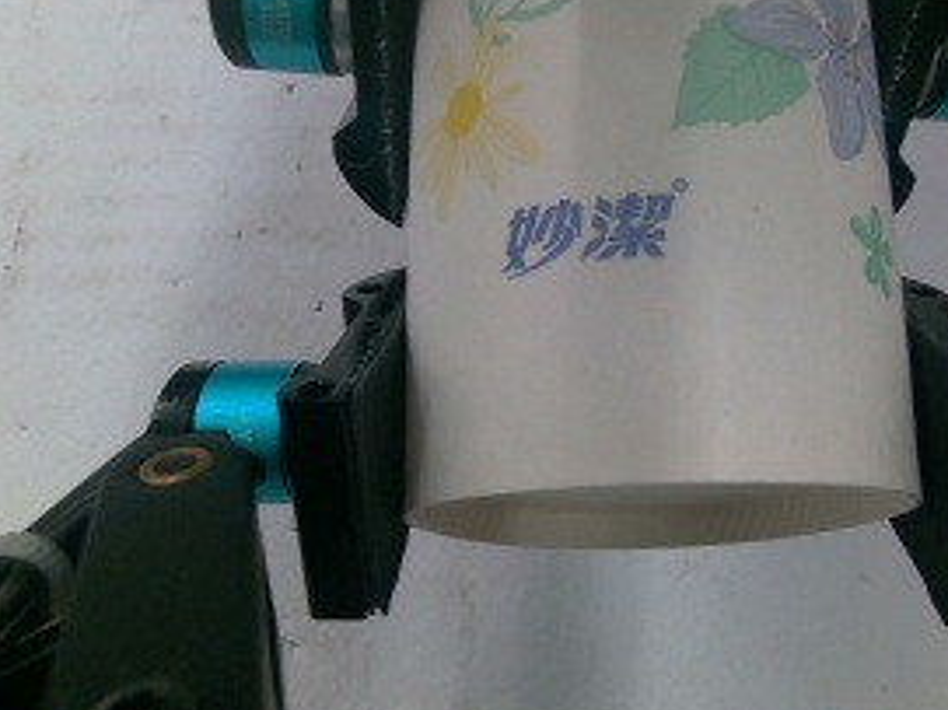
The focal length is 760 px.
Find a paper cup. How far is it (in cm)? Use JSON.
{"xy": [659, 375], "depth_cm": 5.6}
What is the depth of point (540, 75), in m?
0.06
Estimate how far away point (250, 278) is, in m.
0.20
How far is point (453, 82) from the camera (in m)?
0.07
